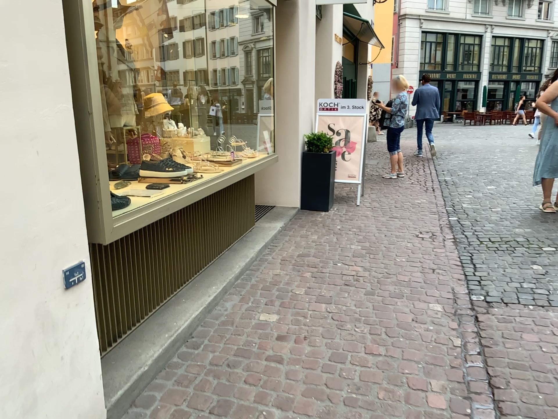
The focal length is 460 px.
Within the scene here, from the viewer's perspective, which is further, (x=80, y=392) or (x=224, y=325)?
(x=224, y=325)

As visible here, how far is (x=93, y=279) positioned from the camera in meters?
2.21

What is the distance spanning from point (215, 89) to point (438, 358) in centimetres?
324

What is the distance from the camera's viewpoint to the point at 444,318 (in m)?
2.92

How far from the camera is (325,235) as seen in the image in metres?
4.57

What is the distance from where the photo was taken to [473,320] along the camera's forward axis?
2.89 metres

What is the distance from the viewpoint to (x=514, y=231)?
15.3ft

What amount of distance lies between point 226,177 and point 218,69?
6.14ft

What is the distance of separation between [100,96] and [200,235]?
173 cm

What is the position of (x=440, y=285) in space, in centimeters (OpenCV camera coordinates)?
(122, 56, 341)

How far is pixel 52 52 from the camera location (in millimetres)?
1555

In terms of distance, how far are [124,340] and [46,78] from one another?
1469 mm

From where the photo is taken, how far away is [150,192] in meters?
2.40

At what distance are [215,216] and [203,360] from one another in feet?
4.62

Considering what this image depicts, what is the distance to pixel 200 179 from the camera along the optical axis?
2846mm

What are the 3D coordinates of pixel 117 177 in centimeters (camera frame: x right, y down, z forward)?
(-90, -19, 266)

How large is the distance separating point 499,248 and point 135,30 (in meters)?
3.56

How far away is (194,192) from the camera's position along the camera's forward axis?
2.68 meters

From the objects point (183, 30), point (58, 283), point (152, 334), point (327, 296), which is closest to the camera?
point (58, 283)

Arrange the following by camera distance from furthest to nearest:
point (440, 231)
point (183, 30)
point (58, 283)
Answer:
point (440, 231) → point (183, 30) → point (58, 283)

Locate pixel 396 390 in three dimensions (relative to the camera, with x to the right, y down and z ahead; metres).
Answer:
(0.59, 0.87, 2.22)

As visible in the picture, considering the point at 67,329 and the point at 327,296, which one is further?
the point at 327,296

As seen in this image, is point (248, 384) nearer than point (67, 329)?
No
